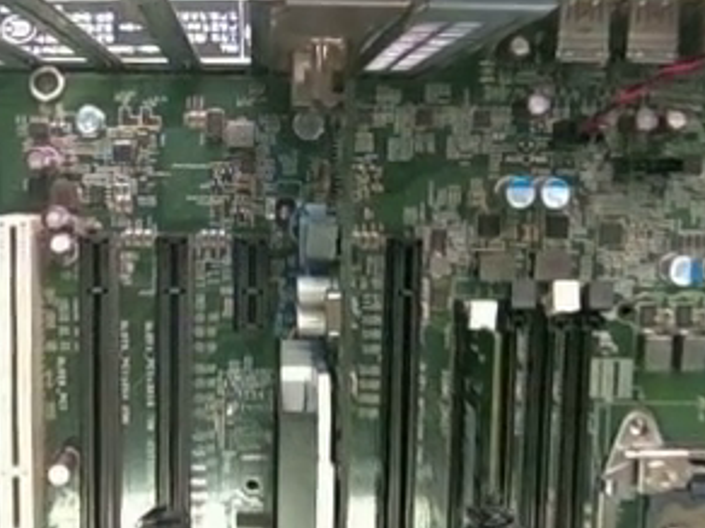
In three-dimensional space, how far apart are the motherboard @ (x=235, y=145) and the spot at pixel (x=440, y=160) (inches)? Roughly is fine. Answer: That's roughly 2 in.
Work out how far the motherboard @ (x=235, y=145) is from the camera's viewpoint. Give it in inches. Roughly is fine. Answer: The depth is 10 in.
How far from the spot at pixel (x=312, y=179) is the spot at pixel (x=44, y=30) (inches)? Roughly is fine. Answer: Just about 4 in.
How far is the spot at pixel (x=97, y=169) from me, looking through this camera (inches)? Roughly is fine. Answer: Somewhere near 10 in.
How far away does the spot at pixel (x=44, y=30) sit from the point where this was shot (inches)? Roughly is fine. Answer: About 7 in.
